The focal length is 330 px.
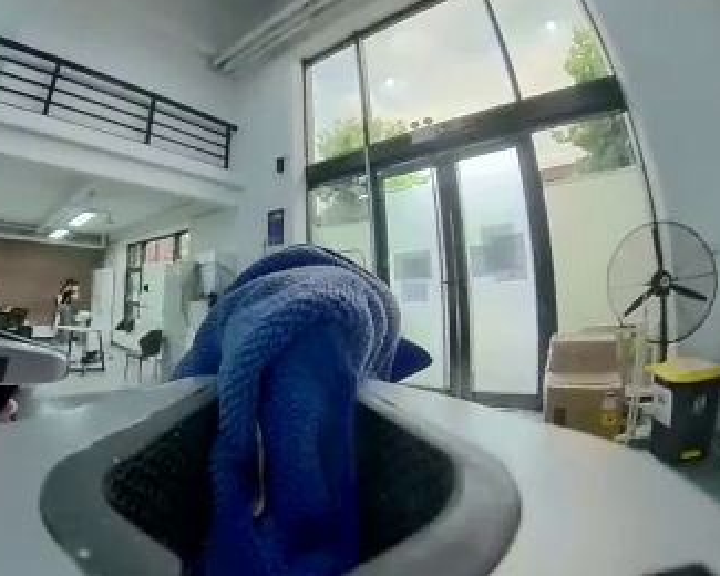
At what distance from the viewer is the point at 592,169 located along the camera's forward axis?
101.66 inches

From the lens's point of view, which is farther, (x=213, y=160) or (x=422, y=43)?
(x=213, y=160)

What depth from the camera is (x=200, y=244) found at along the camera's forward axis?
15.189 ft

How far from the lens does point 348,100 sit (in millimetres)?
3725

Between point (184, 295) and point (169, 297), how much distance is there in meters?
0.419

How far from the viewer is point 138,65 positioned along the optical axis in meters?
3.011

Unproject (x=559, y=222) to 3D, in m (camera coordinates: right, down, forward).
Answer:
(1.730, -0.492, 2.752)

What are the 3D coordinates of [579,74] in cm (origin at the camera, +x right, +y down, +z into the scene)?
(210.6, -179.1, 249.8)

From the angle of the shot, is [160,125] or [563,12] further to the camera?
[160,125]

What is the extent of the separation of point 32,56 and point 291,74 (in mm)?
3264

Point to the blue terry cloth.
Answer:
[289,324]

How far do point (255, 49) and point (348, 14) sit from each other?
4.818 ft

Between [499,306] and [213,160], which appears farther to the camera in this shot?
[213,160]

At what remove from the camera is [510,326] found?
2981mm

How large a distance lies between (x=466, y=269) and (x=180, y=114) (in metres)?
3.958

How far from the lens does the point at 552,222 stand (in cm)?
277.5

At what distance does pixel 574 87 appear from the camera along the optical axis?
2501 millimetres

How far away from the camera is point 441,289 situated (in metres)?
3.282
